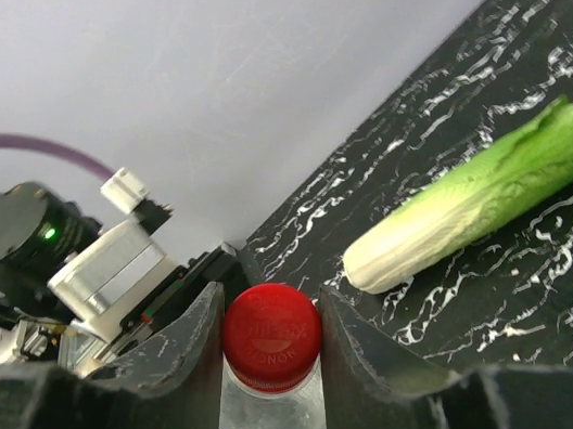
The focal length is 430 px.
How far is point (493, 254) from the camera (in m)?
0.464
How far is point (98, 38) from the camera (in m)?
0.610
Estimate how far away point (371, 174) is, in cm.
66.5
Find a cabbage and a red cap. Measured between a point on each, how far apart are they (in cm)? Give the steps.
Cabbage: pixel (473, 198), depth: about 43.4 cm
Red cap: pixel (271, 334), depth: about 12.4 cm
Difference in the image plane: about 21.3 cm
Depth difference = 43.4 - 12.4 = 31.0 cm
Total distance = sqrt(difference in the image plane^2 + depth difference^2) = sqrt(21.3^2 + 31.0^2) = 37.6 cm
